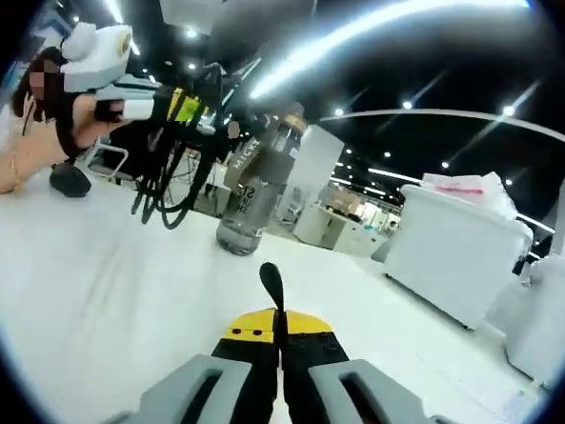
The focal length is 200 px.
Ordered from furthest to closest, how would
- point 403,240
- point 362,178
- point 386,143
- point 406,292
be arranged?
point 362,178 > point 386,143 > point 403,240 > point 406,292

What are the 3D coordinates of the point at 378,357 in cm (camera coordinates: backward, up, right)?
(-15.6, -15.7, 10.3)

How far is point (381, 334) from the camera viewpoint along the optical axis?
0.675ft

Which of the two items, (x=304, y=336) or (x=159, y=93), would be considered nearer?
(x=304, y=336)

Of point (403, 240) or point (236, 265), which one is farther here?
point (403, 240)

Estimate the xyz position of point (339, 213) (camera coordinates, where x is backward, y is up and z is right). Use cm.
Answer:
(-390.8, -3.7, 113.8)

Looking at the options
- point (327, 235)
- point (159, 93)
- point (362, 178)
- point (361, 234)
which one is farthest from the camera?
point (362, 178)

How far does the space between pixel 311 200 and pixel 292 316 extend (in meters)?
4.302

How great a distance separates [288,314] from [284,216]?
178.68 inches

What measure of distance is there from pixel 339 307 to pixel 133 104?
1.145 feet

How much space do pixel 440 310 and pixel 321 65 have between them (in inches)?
140.67

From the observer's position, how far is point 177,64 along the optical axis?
131.82 inches

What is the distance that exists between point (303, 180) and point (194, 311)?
4.849 meters

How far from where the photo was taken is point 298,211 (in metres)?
4.409

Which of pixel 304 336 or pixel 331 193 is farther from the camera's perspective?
pixel 331 193

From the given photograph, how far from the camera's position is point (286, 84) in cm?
368.3

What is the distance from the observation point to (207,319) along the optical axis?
0.464 feet

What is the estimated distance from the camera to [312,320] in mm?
90

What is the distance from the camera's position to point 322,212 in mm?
3708

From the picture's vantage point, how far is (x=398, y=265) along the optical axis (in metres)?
0.499

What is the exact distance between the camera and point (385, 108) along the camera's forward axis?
2.946 m

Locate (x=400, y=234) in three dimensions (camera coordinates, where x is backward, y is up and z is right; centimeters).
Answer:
(-51.8, -6.7, 34.7)

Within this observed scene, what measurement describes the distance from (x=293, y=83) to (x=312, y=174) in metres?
2.266
